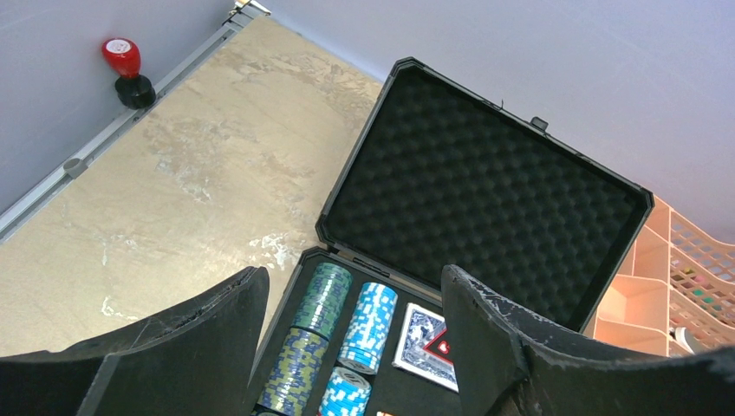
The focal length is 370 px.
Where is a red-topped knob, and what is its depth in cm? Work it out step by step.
Location: (120, 52)
Opposite edges: (109, 64), (138, 50)
Apparent size = sqrt((138 - 109)^2 + (64 - 50)^2) = 32 px
True size: about 3.5 cm
Distance from the camera = focal length * true size / apparent size = 370 * 3.5 / 32 = 40.5 cm
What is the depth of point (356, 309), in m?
0.364
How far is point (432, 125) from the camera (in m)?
0.397
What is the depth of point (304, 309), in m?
0.340
